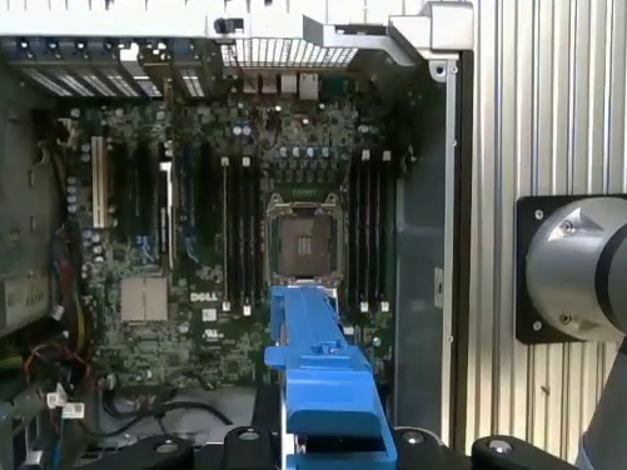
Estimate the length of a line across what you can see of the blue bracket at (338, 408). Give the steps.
Actual size: about 2.1 cm
Edge pixels: (287, 416), (379, 402)
Size in pixels = sqrt((379 - 287)^2 + (416 - 402)^2) = 93 px
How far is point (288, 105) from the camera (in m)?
0.483
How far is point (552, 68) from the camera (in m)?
0.519
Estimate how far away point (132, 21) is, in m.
0.325
